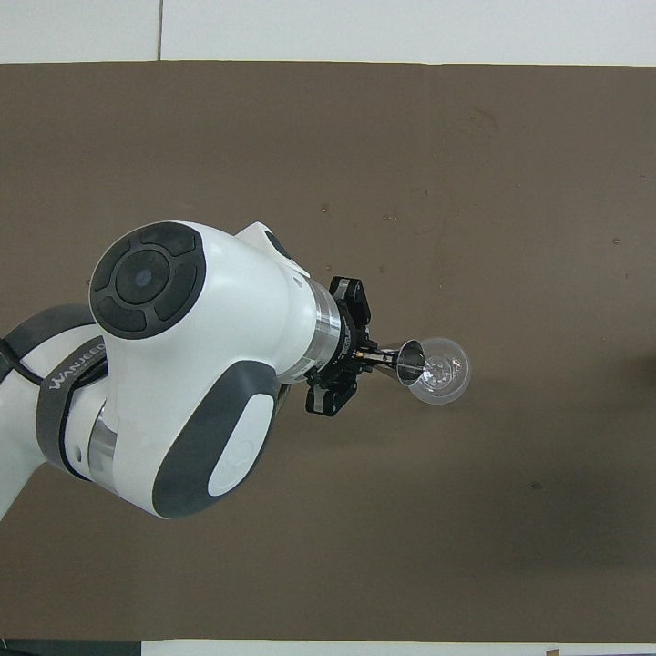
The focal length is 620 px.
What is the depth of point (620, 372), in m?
0.849
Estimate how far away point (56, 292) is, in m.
0.858
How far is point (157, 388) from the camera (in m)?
0.338
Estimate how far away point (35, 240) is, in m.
0.875
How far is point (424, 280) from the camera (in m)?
0.865
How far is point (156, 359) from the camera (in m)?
0.329
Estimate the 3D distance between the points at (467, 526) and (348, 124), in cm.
58.0
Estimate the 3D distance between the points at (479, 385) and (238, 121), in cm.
50.6
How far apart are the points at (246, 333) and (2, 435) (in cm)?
16.6
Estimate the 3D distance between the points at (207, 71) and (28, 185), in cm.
29.9
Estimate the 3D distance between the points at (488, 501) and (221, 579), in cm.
36.5
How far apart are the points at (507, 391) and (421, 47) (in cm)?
51.0
